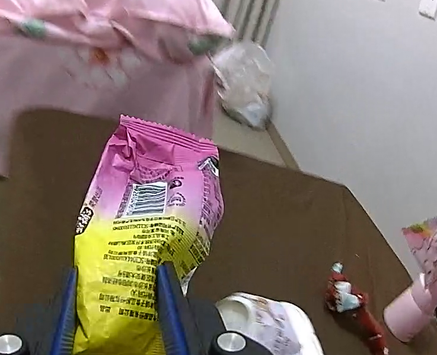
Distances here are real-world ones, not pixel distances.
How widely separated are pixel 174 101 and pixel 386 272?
1.329ft

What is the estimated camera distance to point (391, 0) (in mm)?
1153

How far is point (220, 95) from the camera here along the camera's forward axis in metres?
2.00

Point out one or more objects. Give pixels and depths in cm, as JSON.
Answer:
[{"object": "brown desk", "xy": [297, 226], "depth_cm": 45.6}]

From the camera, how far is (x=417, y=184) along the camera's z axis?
100.9 centimetres

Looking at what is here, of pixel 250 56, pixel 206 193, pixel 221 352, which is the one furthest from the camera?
pixel 250 56

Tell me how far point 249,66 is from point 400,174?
44.11 inches

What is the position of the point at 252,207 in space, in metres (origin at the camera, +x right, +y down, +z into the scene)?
(0.042, 0.035, 0.441)

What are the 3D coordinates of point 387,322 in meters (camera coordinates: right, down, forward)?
(0.210, 0.161, 0.373)

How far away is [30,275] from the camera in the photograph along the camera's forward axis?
0.733ft

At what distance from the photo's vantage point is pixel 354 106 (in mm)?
1375

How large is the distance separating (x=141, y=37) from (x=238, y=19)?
192.6 cm

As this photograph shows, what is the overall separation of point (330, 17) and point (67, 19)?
57.53 inches

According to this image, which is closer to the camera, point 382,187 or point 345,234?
point 345,234

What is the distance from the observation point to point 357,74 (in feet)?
4.49

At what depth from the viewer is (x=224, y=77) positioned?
6.371ft

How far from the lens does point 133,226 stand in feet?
0.42

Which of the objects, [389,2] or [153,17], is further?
[389,2]
